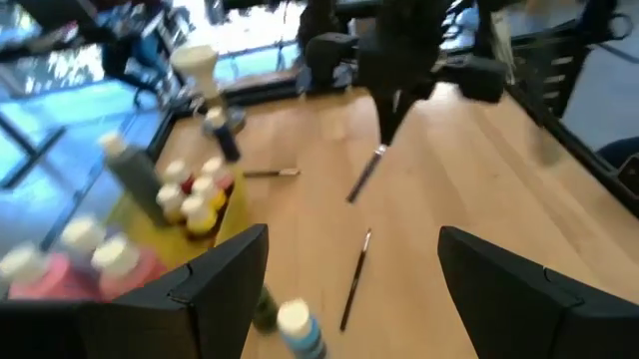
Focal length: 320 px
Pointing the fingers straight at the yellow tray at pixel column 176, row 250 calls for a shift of 22.5 centimeters left and 19.8 centimeters down.
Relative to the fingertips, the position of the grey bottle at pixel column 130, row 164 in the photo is higher.
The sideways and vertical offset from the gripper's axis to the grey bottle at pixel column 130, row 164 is 26.5 centimeters left and 6.6 centimeters down.
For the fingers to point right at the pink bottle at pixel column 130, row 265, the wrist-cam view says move down.
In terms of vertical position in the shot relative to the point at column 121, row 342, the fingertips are further up.
